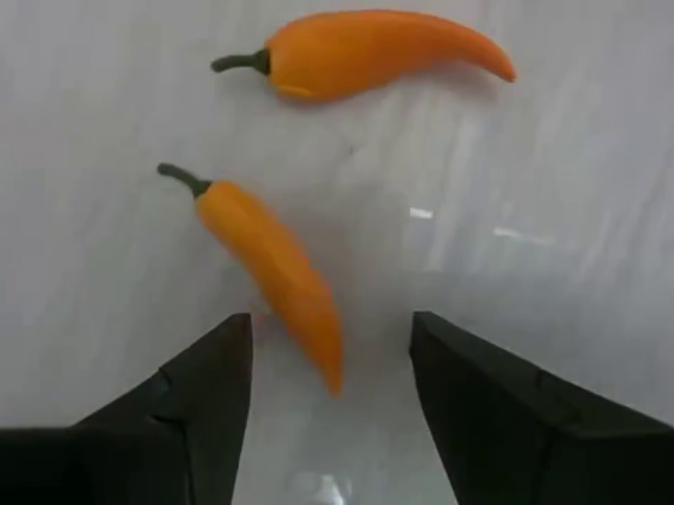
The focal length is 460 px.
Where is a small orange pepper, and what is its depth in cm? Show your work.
Position in the image: (274, 270)
Edge pixels: (251, 277), (298, 241)
Span in pixels = √((298 - 251)² + (277 - 241)²) = 59 px
Actual span ≈ 1.3 cm
Distance = focal length · actual span / span in pixels = 460 · 1.3 / 59 = 10.1 cm
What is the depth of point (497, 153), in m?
0.108
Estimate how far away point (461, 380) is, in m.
0.081
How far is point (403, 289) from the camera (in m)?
0.110
